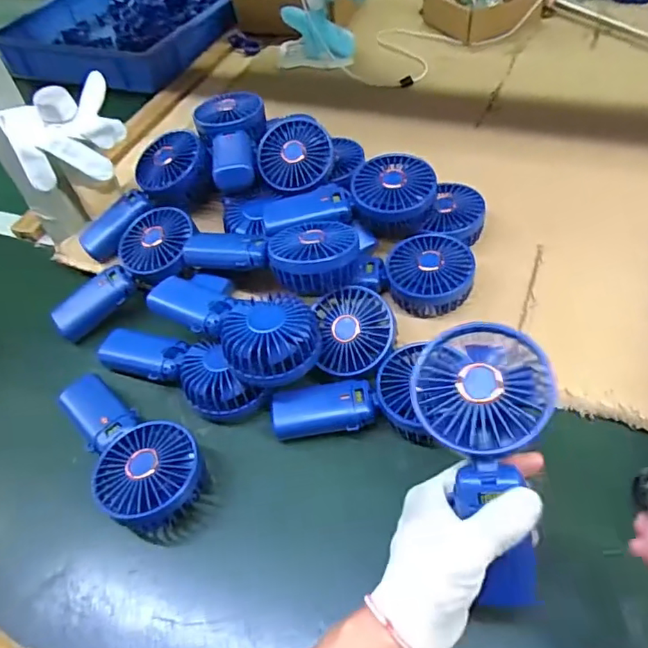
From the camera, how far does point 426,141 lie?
760 mm

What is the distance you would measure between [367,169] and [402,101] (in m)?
0.304

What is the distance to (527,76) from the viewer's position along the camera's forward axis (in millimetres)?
816

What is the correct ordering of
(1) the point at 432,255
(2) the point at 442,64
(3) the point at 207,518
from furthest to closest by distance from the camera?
(2) the point at 442,64 > (1) the point at 432,255 > (3) the point at 207,518

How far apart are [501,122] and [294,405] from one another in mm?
549

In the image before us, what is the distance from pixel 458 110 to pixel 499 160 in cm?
11.2

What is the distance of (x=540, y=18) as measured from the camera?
0.911 meters

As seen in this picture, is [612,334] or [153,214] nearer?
[612,334]

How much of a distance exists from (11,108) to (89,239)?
14.9cm

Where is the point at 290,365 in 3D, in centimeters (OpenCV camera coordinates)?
(-2.8, 3.5, 44.9)

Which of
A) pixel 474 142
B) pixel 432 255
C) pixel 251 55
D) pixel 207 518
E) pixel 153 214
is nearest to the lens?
pixel 207 518

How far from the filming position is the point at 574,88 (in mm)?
794

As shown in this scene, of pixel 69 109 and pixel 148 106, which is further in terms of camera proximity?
pixel 148 106

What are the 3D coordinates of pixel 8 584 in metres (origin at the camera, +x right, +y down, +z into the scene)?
(-0.267, 0.221, 0.451)

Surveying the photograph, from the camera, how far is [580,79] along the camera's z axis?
2.665 feet

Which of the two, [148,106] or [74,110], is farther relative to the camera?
[148,106]

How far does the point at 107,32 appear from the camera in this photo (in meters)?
1.096

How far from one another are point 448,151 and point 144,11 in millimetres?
683

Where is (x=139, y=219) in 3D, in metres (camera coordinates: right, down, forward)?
(-0.207, -0.117, 0.602)

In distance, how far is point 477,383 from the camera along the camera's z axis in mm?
329

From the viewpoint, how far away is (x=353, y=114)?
78.8cm

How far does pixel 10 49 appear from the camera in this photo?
96.2 cm

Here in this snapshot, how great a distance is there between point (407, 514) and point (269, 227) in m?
0.323
